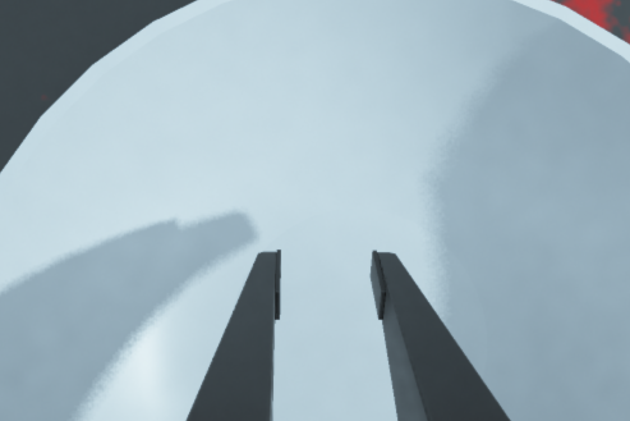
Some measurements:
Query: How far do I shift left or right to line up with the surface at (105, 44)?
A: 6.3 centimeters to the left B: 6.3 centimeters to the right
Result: A: 6.3 centimeters to the left
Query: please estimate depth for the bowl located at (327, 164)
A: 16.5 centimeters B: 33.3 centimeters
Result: A: 16.5 centimeters
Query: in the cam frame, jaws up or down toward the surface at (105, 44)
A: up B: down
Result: A: up
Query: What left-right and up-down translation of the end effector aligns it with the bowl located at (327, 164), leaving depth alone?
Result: 0.2 centimeters to the right and 0.7 centimeters up.
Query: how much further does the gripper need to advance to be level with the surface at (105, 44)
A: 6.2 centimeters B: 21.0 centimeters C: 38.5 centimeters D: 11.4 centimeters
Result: A: 6.2 centimeters
